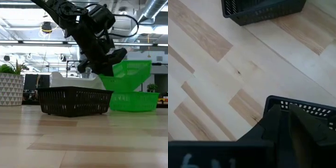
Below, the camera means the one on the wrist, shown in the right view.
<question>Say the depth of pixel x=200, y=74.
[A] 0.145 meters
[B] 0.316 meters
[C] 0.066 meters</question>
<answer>[B]</answer>
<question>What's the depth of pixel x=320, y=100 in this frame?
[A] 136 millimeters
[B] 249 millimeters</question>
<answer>[B]</answer>
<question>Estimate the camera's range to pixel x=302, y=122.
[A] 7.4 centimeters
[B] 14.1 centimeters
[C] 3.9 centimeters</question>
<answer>[A]</answer>
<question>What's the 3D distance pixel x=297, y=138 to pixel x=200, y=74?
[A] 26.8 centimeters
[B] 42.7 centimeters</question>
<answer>[A]</answer>
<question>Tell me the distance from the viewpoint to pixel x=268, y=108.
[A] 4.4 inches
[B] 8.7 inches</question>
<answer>[B]</answer>
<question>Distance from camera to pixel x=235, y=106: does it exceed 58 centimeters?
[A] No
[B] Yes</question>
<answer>[A]</answer>
